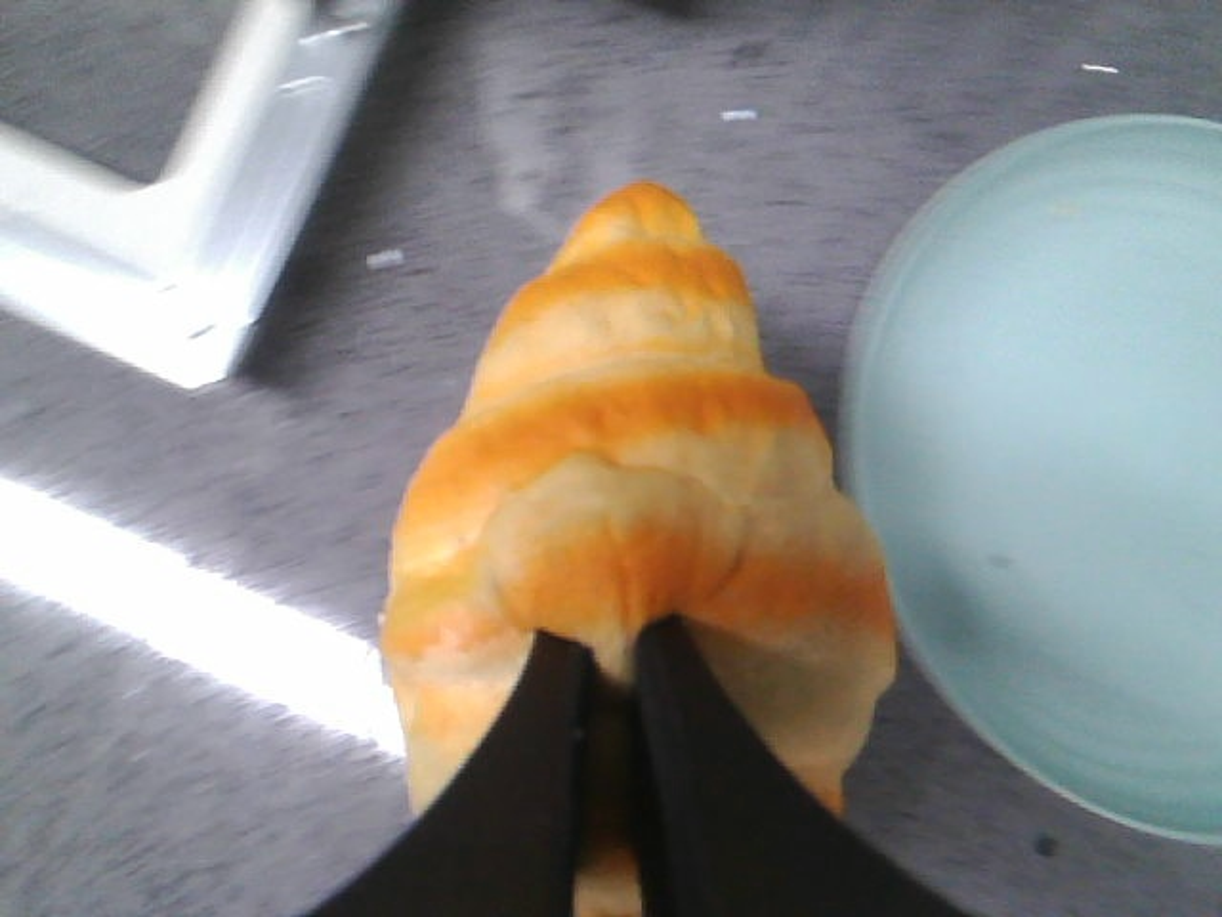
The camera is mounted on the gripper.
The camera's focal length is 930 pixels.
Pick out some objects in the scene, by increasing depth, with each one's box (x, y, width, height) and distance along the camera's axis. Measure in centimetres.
1. silver metal frame: [0, 0, 403, 388]; 23.0 cm
2. light green plate: [844, 115, 378, 727]; 28.1 cm

